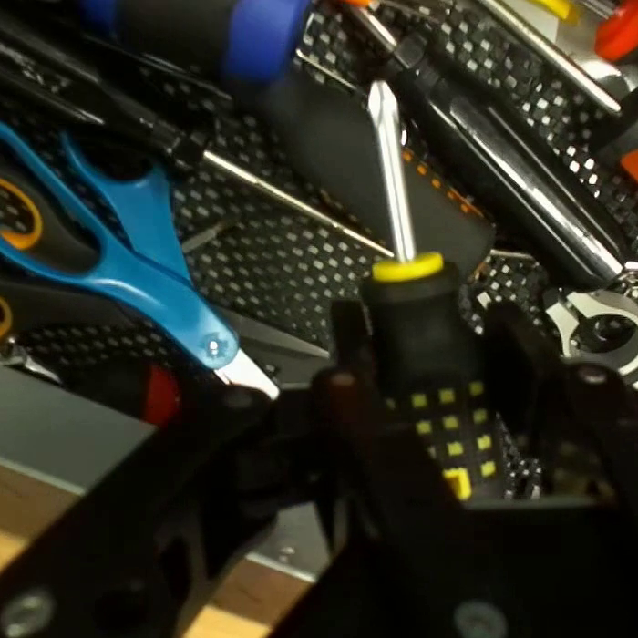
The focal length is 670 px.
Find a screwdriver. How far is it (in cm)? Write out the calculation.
Pixel: (427, 352)
Endpoints: (365, 306), (459, 285)
Span in the image = √((459 - 365)² + (306 - 285)²) = 96 px
True span ≈ 2.2 cm
Depth = focal length × true span / span in the image = 670 × 2.2 / 96 = 15.4 cm
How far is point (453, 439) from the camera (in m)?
0.15
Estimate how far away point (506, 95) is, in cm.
22.0
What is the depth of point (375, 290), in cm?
15.1
